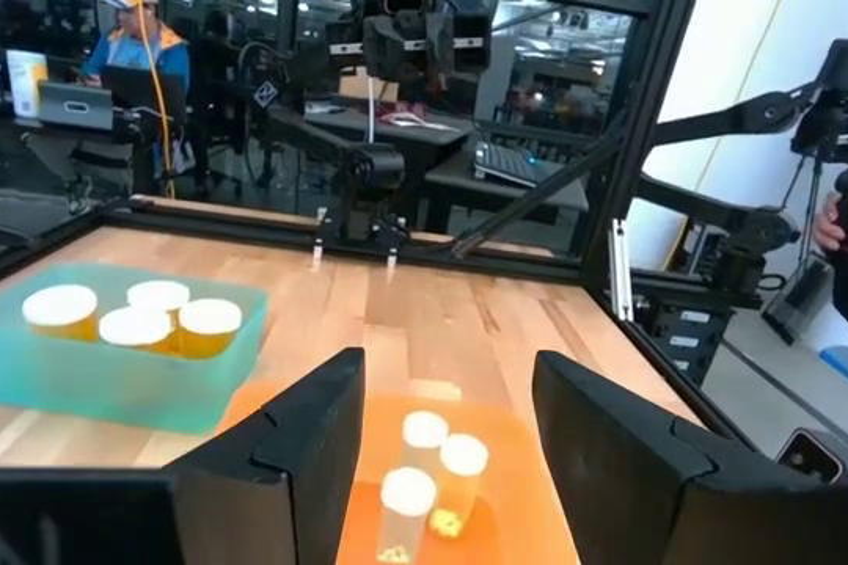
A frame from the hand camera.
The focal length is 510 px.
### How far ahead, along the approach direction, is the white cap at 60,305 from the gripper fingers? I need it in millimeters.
247mm.

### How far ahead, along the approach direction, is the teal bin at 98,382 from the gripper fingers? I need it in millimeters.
208mm.

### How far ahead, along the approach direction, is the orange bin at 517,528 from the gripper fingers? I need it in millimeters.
160mm.

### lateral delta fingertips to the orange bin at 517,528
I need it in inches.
Right: 2.5in.

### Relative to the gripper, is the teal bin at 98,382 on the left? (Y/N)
Y.

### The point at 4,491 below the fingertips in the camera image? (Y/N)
Y.

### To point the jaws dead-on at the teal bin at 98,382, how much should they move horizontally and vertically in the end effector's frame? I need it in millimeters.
Left: 223mm / down: 125mm.

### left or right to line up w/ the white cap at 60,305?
Left.

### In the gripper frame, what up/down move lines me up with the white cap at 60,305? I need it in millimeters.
Down: 83mm.

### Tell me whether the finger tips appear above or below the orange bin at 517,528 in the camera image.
Above.

